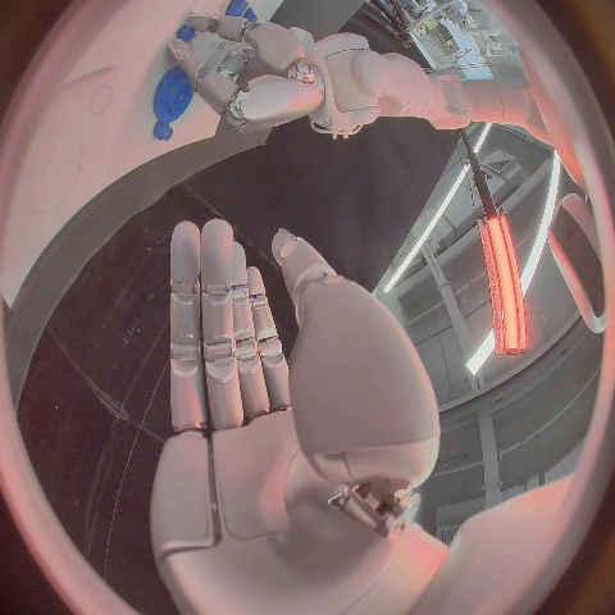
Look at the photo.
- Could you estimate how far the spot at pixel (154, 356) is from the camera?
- Estimated at 48.2 cm.
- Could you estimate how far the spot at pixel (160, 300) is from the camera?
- Estimated at 54.2 cm.
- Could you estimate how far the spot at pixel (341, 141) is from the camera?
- Estimated at 68.5 cm.
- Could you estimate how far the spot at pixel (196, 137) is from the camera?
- Estimated at 21.3 cm.
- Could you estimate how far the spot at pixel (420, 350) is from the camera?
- Estimated at 246.1 cm.
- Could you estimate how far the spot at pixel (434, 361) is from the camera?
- Estimated at 218.1 cm.
